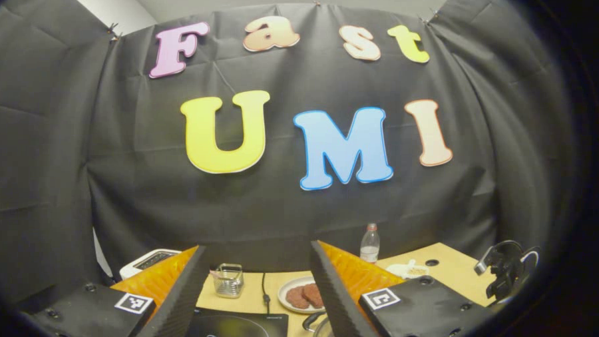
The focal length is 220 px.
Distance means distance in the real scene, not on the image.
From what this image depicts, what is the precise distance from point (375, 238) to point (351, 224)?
133 millimetres

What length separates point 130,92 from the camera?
0.678m

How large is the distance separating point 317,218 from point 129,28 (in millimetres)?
2502

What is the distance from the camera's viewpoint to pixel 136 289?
0.216 ft

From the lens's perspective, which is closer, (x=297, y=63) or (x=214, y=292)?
(x=214, y=292)

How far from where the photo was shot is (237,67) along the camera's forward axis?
75.8 cm

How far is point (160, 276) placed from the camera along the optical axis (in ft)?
0.285

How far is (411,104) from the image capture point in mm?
800

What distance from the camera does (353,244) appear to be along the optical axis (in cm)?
74.2

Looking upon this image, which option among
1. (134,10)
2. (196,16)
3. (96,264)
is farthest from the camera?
(134,10)

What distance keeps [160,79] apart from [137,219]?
70.3 centimetres

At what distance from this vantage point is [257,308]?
1.606 feet

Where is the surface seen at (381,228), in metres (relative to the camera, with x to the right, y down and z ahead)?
(0.324, 0.257, 0.746)

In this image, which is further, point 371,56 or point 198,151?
point 371,56

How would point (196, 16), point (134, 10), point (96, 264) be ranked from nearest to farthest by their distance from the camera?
point (96, 264) → point (196, 16) → point (134, 10)

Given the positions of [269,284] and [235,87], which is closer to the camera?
[269,284]

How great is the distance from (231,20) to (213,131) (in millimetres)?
700

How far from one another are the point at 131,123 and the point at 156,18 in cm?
244.7

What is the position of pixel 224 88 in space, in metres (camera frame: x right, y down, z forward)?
(-0.284, -0.360, 0.742)

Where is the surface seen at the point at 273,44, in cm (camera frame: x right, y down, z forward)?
(-8.3, -61.5, 78.8)

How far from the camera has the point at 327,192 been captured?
2.452 feet

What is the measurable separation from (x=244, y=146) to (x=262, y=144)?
0.064m

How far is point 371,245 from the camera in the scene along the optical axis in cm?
61.9
